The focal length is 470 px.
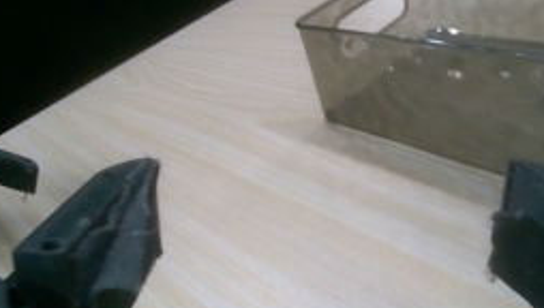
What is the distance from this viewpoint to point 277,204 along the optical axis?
0.940 feet

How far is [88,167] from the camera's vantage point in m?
0.39

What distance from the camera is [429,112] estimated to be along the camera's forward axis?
255mm

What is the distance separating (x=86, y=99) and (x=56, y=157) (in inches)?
4.34

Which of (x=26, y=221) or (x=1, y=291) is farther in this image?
(x=26, y=221)

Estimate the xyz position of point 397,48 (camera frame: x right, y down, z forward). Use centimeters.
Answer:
(6.6, -5.6, 24.2)

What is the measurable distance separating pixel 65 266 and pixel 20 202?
36.2cm

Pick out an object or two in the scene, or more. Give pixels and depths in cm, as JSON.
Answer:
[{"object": "tray", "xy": [474, 88], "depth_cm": 22.3}]

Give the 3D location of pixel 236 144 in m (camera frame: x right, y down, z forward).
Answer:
(-0.026, -0.007, 0.354)

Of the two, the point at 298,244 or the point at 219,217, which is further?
the point at 219,217

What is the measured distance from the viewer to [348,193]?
27.5cm

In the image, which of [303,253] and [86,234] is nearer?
[86,234]

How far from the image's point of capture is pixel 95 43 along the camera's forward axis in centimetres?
129.8

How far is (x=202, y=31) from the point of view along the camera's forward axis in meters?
0.58

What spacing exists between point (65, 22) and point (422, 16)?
1.10 meters

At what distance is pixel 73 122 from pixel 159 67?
111 millimetres

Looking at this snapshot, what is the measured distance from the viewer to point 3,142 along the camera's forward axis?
0.49 metres

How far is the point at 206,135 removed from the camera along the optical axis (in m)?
0.38
